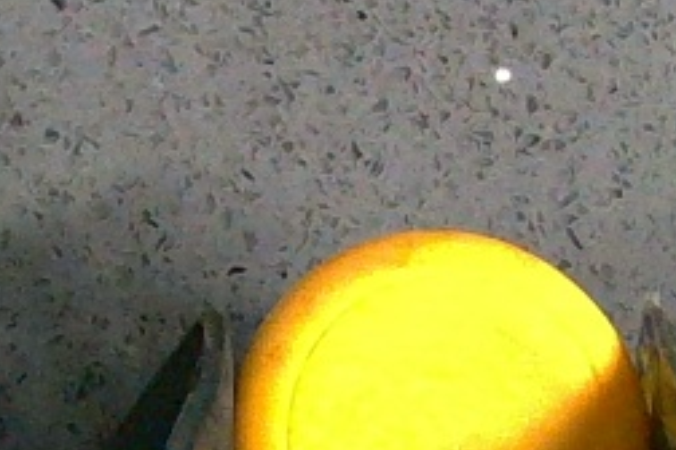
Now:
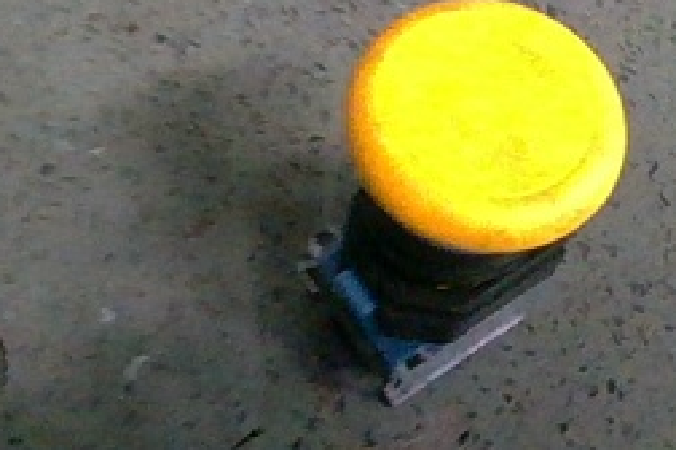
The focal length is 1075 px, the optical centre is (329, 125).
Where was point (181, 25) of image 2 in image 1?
[78, 117]
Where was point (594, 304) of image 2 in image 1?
out of view
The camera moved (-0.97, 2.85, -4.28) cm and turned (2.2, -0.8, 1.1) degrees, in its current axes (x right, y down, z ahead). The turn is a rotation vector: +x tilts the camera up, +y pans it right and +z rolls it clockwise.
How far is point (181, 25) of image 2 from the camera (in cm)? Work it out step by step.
Match in image 1: (78, 117)
Lens distortion: small
With the camera's turn undone = (78, 117) rotated by (-2.2, 0.8, -1.1) degrees = (94, 163)
Disparity in y = 163 - 25 = 138 px
Pixels from centre = 163 - 125 = 38 px
Depth = (focal length * move down - pixels from centre * move ahead) / disparity = (1075 * 2.85 - 38 * (-4.28)) / 138 = (3063.75 - (-162.64)) / 138 = 3226.39 / 138 = 23.4 cm
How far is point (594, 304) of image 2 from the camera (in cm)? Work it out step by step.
Match in image 1: out of view, so can't triangulate
Estimated depth: about 20.1 cm
